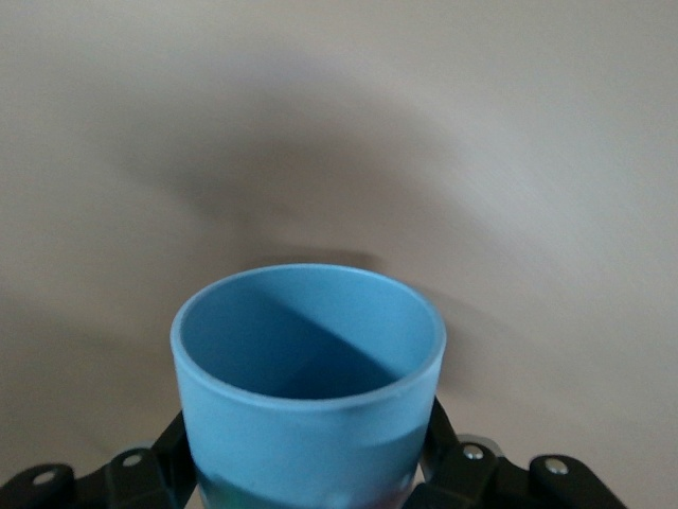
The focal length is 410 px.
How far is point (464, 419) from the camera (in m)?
0.173
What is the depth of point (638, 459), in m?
0.168
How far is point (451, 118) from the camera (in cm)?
14.7
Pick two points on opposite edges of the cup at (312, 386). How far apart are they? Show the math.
Real size ~ 6.6 cm
Edges: (178, 386), (435, 386)
Apparent size = 435 - 178 = 257 px
